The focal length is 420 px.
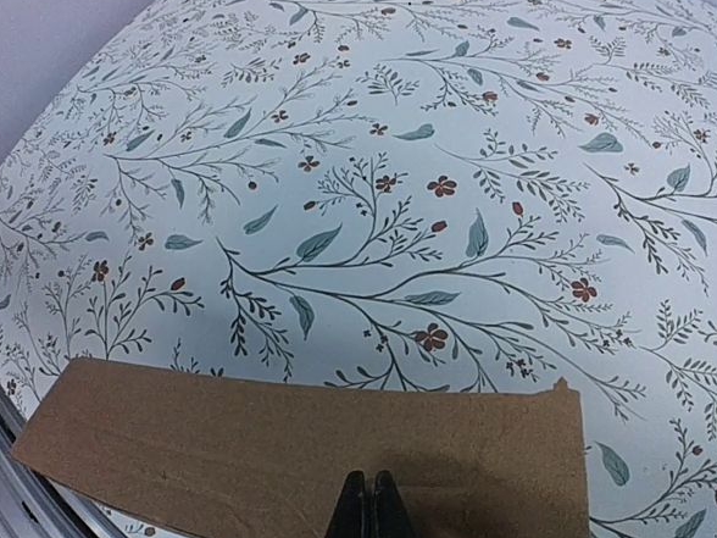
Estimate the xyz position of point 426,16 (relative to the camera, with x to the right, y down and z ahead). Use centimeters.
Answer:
(6.4, -24.1, 34.4)

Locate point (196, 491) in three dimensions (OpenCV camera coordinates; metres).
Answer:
(-0.044, 0.060, 0.097)

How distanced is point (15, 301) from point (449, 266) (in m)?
0.365

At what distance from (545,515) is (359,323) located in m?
0.152

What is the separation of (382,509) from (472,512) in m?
0.026

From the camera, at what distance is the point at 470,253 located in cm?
22.7

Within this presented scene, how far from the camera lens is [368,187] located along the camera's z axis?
0.854ft

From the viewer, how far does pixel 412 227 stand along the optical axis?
0.789 feet

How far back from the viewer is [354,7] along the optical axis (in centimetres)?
37.3

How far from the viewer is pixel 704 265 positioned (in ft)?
0.630

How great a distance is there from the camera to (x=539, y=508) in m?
0.079

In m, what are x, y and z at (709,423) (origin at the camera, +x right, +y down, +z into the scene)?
(0.186, 0.082, 0.155)

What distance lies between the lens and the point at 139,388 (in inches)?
4.81

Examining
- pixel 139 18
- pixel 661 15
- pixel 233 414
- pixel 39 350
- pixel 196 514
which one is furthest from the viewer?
pixel 139 18

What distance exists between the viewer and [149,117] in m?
0.353

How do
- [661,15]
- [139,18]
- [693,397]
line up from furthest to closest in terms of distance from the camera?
1. [139,18]
2. [661,15]
3. [693,397]

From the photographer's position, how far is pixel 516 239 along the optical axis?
225 millimetres

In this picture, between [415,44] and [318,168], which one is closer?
[318,168]

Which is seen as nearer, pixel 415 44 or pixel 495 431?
pixel 495 431

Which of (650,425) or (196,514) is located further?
(650,425)

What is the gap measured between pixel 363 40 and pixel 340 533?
1.229ft

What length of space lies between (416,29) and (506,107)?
5.21 inches

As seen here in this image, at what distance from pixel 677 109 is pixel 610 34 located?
0.351ft
